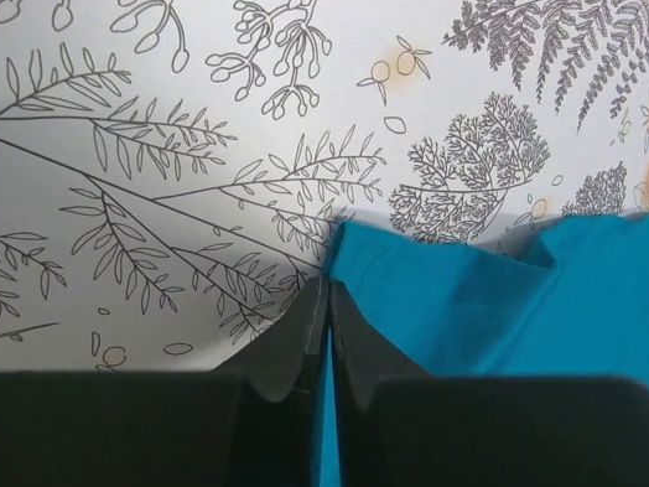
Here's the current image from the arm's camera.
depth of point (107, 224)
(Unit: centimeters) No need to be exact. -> Approximately 11 centimeters
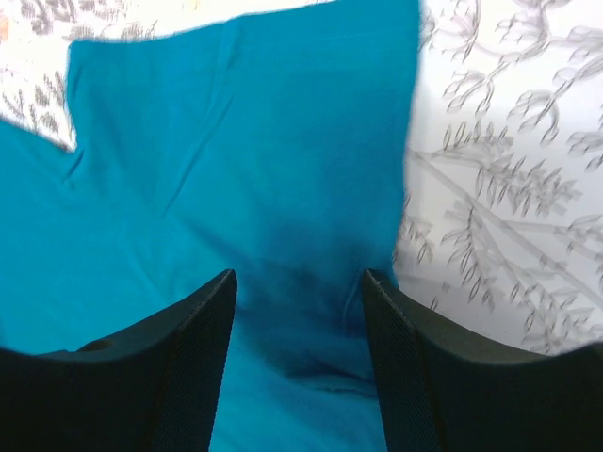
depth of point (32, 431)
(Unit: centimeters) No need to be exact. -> Approximately 4 centimeters
